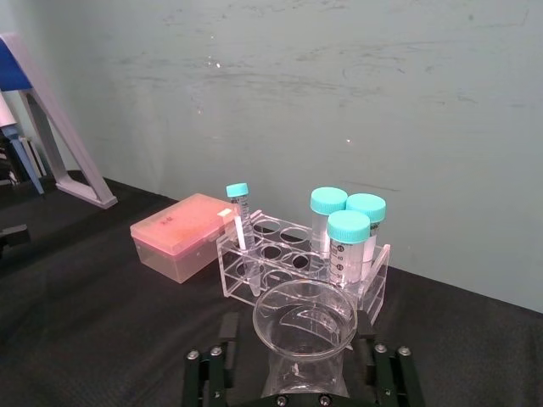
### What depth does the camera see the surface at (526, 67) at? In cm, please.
~47.4cm

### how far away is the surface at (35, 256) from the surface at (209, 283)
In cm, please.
~26.4cm

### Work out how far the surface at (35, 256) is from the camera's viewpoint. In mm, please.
~457mm

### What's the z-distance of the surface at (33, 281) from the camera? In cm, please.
~41.2cm

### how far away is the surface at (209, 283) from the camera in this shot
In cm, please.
~39.0cm

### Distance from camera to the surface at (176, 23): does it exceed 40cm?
Yes

